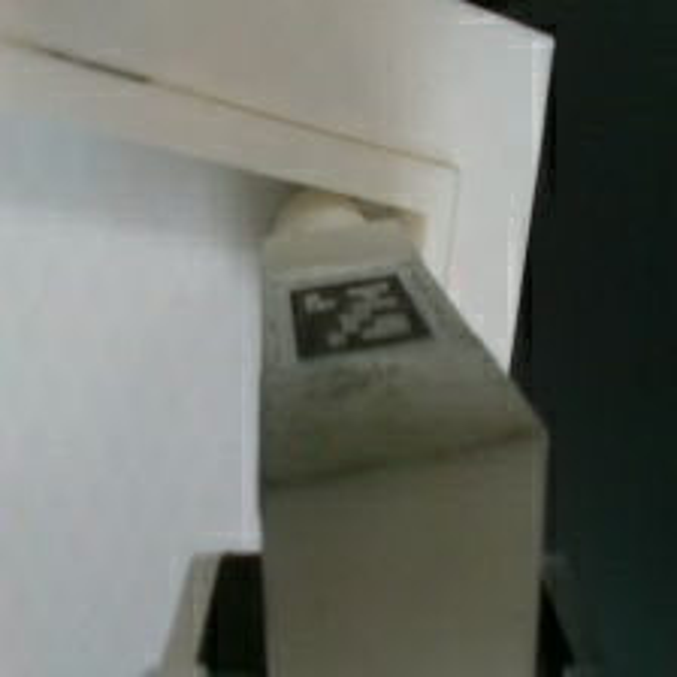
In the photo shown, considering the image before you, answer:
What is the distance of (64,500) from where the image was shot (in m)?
0.132

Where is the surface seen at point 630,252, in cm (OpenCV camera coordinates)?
(9.6, -1.5, 16.1)

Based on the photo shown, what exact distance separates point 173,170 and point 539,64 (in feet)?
0.299

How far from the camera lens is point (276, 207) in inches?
5.10

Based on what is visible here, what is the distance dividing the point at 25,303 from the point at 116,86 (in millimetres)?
51

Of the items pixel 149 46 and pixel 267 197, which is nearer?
pixel 149 46

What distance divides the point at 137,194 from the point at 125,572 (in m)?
0.062

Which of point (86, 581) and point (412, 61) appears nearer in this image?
point (412, 61)

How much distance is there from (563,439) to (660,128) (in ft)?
0.214

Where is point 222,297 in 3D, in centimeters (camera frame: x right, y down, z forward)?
(-3.3, -0.6, 13.1)

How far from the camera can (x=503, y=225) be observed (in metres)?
0.118

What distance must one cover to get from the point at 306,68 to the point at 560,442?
0.120 metres

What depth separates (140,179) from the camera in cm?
12.2

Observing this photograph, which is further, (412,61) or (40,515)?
(40,515)

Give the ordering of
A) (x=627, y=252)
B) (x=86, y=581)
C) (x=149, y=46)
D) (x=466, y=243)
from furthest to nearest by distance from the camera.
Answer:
(x=627, y=252)
(x=86, y=581)
(x=466, y=243)
(x=149, y=46)

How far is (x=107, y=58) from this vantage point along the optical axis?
0.093 metres

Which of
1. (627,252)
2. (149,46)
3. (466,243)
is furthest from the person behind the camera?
(627,252)

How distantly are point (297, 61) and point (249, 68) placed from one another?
0.033 feet

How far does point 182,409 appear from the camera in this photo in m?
0.134

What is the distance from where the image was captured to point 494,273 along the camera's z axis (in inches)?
4.70

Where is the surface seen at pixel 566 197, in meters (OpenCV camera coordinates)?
(0.071, -0.024, 0.152)

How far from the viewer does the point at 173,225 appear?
0.125 m

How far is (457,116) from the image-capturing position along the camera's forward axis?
0.110m
